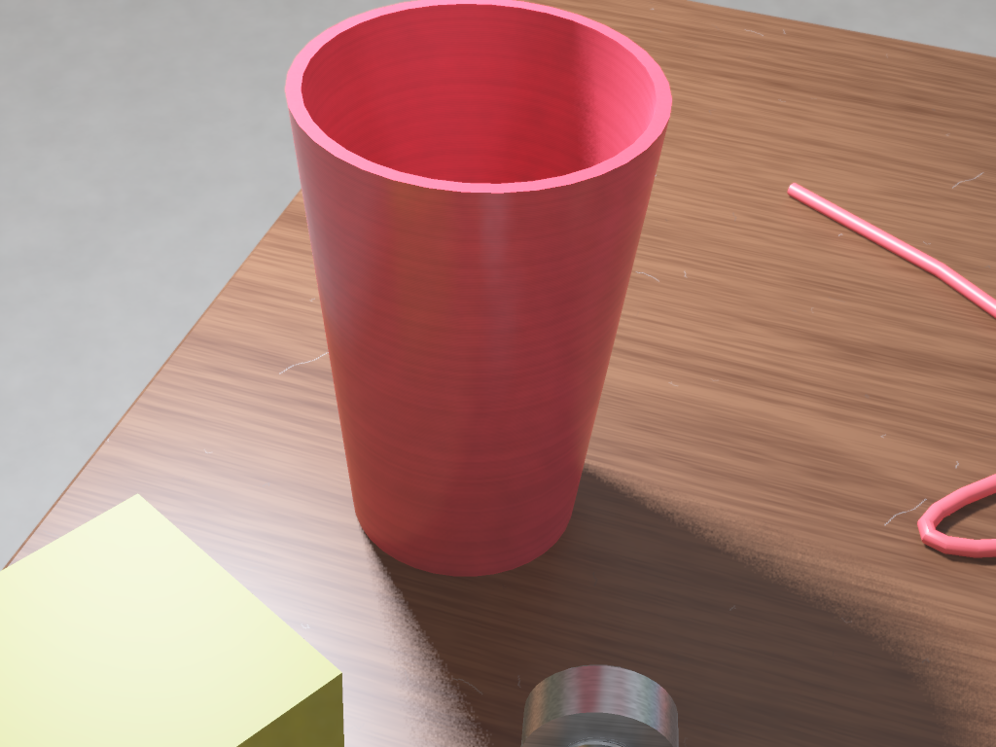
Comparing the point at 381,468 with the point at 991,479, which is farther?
the point at 991,479

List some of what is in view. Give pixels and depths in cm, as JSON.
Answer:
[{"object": "cup", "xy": [472, 270], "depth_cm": 29.8}]

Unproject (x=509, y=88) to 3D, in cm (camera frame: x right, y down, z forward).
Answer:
(0.2, -6.2, 35.0)

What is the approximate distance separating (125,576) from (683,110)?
0.994ft

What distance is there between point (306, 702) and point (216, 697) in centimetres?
1.5

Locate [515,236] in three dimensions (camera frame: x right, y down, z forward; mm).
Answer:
(3, -25, 293)

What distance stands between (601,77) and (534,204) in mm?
60

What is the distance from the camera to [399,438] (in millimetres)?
336

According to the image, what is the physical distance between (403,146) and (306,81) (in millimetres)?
41

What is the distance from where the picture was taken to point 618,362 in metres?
0.426

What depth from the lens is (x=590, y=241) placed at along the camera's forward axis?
302 millimetres

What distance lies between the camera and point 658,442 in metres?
0.403

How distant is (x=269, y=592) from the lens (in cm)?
35.8

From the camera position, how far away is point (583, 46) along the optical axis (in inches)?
13.28

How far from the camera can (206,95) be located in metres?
1.889

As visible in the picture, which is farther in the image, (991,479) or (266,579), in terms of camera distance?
(991,479)

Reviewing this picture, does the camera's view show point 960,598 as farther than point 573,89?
Yes

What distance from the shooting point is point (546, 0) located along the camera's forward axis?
0.585 metres
